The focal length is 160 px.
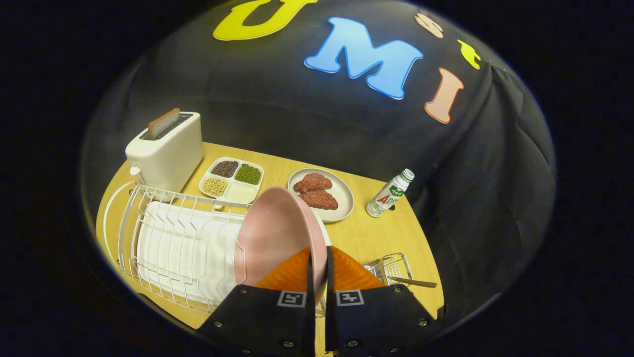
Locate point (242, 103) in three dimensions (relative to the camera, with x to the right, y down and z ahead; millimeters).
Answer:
(-254, -298, 414)

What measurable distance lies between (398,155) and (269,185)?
0.531 m

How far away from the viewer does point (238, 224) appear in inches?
12.01

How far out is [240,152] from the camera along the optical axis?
502mm

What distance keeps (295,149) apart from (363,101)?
30.6 cm

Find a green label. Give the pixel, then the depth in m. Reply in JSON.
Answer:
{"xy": [395, 191], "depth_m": 0.412}

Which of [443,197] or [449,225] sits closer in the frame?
[449,225]

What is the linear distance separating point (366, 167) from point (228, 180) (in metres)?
0.527

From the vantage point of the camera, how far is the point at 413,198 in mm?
863

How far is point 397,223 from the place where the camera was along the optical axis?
509 mm

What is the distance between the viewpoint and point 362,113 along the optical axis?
0.488 metres

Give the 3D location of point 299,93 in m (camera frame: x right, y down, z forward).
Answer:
(-0.068, -0.322, 0.421)

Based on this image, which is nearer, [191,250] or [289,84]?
[191,250]

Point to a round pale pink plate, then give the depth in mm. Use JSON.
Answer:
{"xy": [277, 237], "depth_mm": 207}

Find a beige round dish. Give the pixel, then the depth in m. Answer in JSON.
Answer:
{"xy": [342, 193], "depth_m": 0.506}

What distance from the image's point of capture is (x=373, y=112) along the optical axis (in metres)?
0.487

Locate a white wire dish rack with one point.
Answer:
(168, 237)

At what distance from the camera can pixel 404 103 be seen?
0.457 meters

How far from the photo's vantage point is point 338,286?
0.077 meters

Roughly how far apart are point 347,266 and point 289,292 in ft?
0.164

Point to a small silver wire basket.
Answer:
[394, 267]

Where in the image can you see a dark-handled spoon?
(413, 282)

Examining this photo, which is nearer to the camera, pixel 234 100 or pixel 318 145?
pixel 234 100
